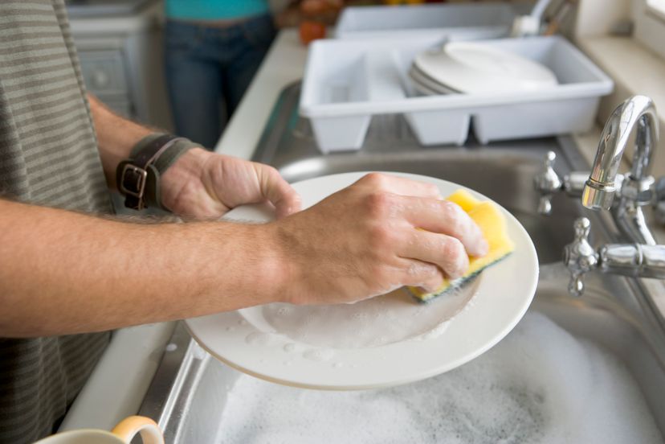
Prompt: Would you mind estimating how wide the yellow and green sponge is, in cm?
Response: 7.0

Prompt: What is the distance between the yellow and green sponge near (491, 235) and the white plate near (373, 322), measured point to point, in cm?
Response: 12.5

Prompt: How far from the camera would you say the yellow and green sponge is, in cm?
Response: 80.3

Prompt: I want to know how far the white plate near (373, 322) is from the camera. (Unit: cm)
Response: 78.0

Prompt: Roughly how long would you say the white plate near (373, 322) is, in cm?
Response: 26.3

